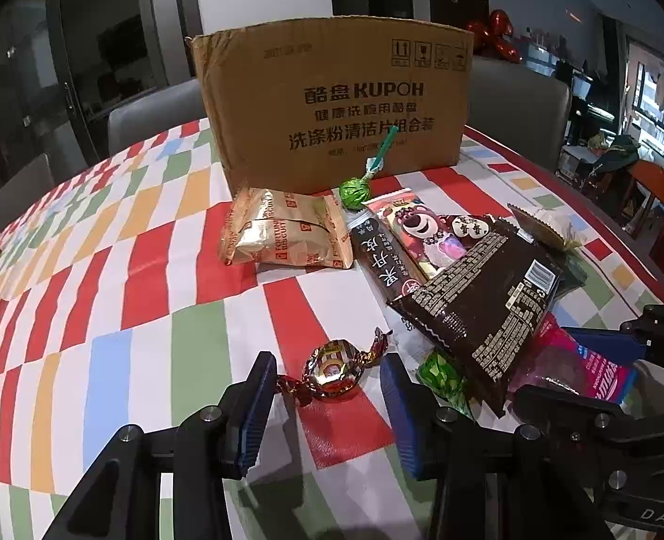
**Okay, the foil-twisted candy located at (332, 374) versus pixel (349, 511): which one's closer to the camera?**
pixel (349, 511)

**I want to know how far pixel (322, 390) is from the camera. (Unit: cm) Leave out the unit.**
12.2

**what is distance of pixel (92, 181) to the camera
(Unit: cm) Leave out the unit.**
40.5

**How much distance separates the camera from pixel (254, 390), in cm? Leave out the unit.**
8.9

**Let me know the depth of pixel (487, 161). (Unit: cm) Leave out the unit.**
29.4

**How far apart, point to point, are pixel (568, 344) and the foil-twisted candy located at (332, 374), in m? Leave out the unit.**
0.113

